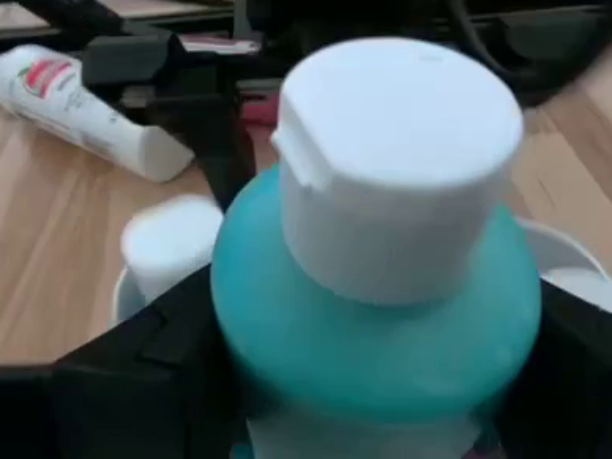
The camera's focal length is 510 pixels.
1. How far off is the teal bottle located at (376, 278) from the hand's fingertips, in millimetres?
49 millimetres
